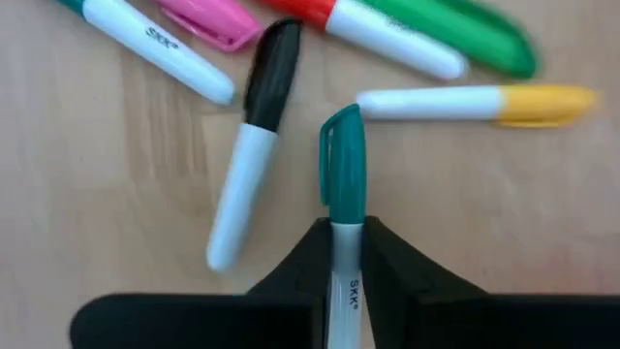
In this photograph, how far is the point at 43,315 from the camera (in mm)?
109

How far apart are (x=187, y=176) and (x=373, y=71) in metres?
0.075

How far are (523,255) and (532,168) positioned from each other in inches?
1.34

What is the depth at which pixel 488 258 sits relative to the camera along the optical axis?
0.393 feet

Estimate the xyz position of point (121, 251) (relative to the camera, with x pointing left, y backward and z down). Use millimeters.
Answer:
(67, -109, 27)

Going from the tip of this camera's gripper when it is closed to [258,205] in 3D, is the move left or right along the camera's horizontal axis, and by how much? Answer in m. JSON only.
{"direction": "left", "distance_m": 0.029}

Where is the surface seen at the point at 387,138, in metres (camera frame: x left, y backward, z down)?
(-0.027, -0.112, -0.013)

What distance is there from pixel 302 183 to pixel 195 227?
0.041 meters

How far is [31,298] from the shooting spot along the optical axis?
10.8 centimetres

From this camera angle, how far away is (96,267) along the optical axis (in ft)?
0.358

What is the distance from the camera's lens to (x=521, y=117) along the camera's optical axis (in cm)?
10.7

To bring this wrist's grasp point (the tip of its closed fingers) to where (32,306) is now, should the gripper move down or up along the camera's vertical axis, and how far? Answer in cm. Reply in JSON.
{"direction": "down", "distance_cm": 2.8}

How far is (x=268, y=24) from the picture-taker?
10.1cm

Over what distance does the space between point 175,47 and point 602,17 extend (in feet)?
0.492

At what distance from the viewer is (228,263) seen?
105 millimetres

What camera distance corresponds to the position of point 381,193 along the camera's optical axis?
0.114m

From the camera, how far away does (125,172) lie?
4.20 inches

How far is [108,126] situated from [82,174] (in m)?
0.019

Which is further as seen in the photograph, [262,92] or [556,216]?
[556,216]

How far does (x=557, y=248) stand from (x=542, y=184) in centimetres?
2.7

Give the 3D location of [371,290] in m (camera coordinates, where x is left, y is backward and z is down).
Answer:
(-0.016, -0.083, 0.031)

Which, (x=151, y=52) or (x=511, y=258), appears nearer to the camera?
(x=151, y=52)

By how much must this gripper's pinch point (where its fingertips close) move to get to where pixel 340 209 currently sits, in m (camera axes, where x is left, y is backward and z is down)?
(0.002, 0.013, -0.008)

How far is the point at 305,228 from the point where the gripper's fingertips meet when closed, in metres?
0.013
